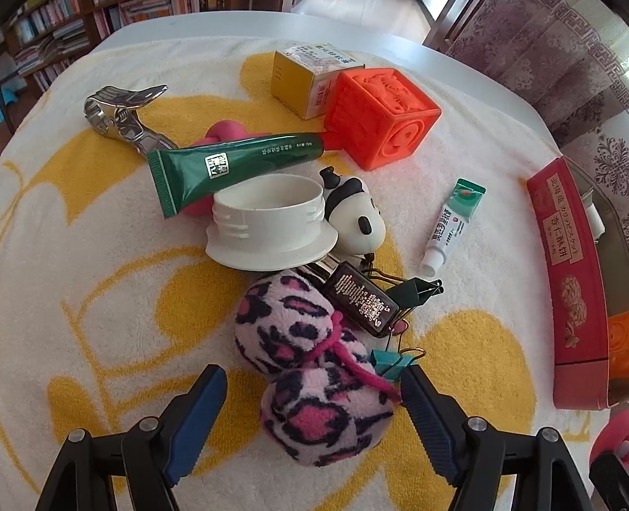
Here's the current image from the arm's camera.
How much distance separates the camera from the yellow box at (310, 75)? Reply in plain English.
Maybe 156 millimetres.
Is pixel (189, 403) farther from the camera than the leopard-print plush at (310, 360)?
No
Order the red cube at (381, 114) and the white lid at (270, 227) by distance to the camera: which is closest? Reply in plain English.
The white lid is closest.
